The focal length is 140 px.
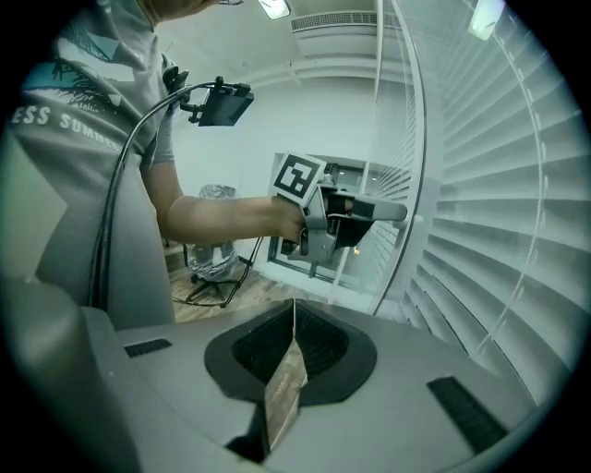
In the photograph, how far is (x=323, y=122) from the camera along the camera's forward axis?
1.339 meters

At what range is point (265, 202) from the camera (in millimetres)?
205

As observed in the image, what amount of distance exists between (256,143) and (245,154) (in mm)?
229

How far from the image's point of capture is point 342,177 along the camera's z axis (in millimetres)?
1574

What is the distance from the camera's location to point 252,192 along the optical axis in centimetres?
183.9

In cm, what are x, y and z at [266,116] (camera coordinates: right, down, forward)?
(-38.4, -161.8, 156.6)

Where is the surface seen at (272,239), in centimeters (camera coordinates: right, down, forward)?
(-32.3, 7.9, 207.2)

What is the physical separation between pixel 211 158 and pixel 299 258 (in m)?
2.690

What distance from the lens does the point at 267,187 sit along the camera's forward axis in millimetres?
1748

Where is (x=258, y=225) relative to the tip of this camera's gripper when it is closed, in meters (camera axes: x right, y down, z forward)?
(-0.051, -0.067, 0.110)

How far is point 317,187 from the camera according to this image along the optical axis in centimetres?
16.3

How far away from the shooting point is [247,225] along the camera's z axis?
219mm

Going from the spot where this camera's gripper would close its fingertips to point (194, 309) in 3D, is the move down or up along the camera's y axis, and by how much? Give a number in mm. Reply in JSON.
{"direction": "down", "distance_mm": 706}

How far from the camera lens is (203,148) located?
2.058 metres

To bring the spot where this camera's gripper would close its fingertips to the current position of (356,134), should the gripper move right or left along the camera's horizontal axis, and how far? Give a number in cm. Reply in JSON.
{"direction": "right", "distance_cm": 68.2}

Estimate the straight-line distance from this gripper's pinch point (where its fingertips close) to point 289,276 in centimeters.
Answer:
193.6

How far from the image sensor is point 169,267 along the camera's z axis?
1561mm

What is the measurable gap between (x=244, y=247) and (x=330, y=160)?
1674 millimetres

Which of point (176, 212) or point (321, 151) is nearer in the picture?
point (176, 212)

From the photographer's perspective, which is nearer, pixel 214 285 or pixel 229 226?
pixel 229 226

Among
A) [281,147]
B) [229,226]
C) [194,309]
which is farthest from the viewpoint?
[281,147]

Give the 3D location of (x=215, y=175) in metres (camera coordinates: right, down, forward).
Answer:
(-1.308, -0.973, 2.043)

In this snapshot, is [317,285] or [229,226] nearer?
[229,226]

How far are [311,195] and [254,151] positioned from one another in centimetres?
199.7

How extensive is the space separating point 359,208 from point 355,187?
1.614 m

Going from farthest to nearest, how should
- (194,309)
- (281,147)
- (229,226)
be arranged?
(281,147)
(194,309)
(229,226)

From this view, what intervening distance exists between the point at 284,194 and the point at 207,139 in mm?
2925
